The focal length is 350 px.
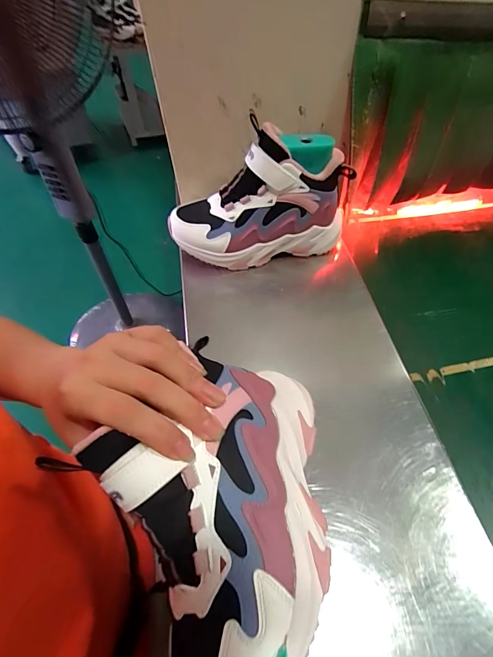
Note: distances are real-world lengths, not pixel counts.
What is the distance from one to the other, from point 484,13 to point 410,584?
1.948 feet

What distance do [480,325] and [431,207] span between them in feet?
0.97

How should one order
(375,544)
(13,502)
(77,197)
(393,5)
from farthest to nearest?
(77,197) > (393,5) > (375,544) > (13,502)

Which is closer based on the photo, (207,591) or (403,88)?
(207,591)

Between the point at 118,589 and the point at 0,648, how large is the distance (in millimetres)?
163

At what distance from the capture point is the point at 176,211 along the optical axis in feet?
1.60

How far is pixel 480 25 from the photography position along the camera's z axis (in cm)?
41.0

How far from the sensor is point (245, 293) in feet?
1.68

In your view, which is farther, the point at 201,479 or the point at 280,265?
the point at 280,265

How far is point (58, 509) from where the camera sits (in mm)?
256

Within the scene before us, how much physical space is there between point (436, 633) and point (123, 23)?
98.35 inches

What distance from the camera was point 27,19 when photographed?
71.6 cm

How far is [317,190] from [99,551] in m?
0.45

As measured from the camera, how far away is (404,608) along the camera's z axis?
0.23 meters

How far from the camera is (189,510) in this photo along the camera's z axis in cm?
20.0

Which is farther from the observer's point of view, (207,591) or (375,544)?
(375,544)

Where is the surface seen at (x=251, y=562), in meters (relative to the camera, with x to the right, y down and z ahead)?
(0.005, 0.136, 0.186)

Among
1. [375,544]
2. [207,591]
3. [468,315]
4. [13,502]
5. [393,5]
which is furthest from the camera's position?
[468,315]

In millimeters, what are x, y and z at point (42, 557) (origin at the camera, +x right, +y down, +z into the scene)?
(-129, 153, 233)

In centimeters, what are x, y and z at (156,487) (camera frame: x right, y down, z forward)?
(-4.8, 9.2, 19.7)

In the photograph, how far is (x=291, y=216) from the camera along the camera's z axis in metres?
0.46

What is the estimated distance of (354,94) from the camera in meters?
0.45

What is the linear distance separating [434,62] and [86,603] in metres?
0.65
